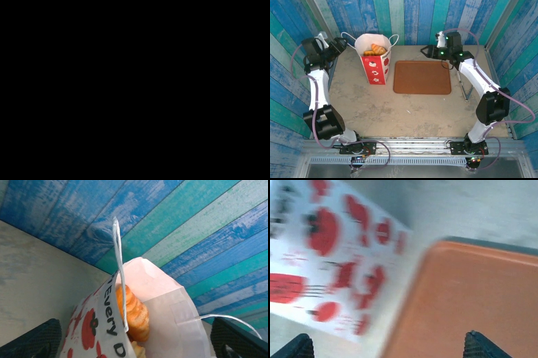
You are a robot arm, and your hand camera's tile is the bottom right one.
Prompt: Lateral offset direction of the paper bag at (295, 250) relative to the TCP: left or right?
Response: left

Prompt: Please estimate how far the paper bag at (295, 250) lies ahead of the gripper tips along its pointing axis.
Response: 18.0 centimetres

